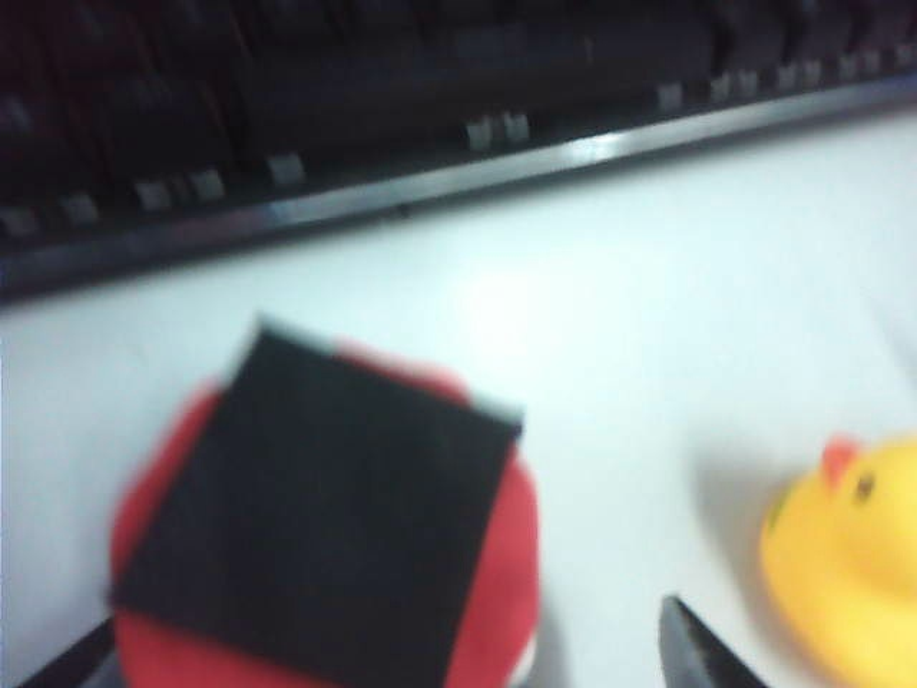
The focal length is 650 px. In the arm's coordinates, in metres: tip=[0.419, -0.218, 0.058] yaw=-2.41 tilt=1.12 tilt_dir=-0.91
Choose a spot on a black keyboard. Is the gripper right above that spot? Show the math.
Black keyboard: at (358, 129)
Spot straight below the gripper: (395, 637)
Gap right in the picture ≈ -0.018 m
Gap up in the picture ≈ 0.088 m
Picture right, in the arm's axes = (cos(yaw), sin(yaw)) = (cos(-2.41), sin(-2.41)) = (-0.744, -0.668)
Picture up, in the arm's axes = (-sin(yaw), cos(yaw)) = (0.668, -0.744)
Move = gap right × picture right + gap up × picture up = -0.018 × (-0.744, -0.668) + 0.088 × (0.668, -0.744) = (0.072, -0.053) m
New position = tip + move = (0.419, -0.218) + (0.072, -0.053) = (0.491, -0.271) m
Distance to move = √(0.072² + (-0.053)²) = 0.089 m
Lined up (within 0.02 m)? 0.089 ≥ 0.02, so no
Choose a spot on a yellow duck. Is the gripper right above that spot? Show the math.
Yellow duck: at (847, 561)
Spot straight below the gripper: (395, 637)
Gap right in the picture ≈ 0.076 m
Gap up in the picture ≈ 0.013 m
Picture right, in the arm's axes = (cos(yaw), sin(yaw)) = (cos(-2.41), sin(-2.41)) = (-0.744, -0.668)
Picture up, in the arm's axes = (-sin(yaw), cos(yaw)) = (0.668, -0.744)
Move = gap right × picture right + gap up × picture up = 0.076 × (-0.744, -0.668) + 0.013 × (0.668, -0.744) = (-0.048, -0.060) m
New position = tip + move = (0.419, -0.218) + (-0.048, -0.060) = (0.371, -0.278) m
Distance to move = √((-0.048)² + (-0.060)²) = 0.077 m
Lined up (within 0.02 m)? 0.077 ≥ 0.02, so no
